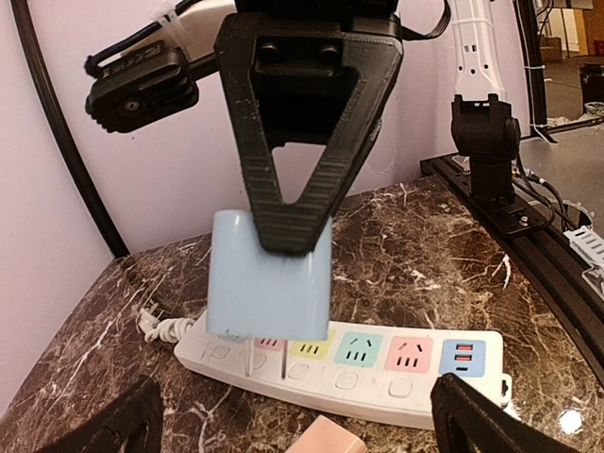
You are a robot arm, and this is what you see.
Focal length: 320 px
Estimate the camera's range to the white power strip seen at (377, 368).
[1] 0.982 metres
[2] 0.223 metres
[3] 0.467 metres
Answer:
2
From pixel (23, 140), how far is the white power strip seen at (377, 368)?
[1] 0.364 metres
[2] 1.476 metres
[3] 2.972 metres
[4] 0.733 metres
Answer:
4
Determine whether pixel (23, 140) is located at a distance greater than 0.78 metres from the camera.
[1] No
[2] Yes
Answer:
1
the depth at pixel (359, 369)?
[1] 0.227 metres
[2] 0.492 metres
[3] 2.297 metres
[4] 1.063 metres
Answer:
1
